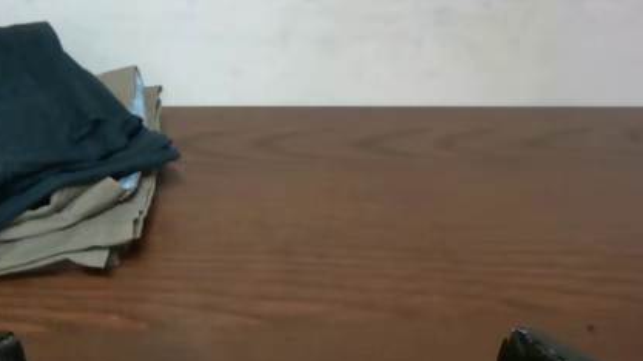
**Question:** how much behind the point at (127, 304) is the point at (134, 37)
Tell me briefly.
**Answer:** My estimate is 22.6 cm.

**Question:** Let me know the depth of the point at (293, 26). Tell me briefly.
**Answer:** Estimated at 57.6 cm.

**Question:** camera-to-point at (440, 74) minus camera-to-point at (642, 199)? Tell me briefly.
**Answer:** I'd say 13.1 cm.

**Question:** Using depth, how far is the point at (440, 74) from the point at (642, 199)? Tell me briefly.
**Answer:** About 25.3 cm.

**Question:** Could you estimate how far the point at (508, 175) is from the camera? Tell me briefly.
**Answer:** Depth: 52.4 cm.

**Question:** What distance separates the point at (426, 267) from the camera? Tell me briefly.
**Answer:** The point at (426, 267) sits about 39.0 cm away.

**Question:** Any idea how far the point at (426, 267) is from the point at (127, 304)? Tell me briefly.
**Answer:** About 21.9 cm.

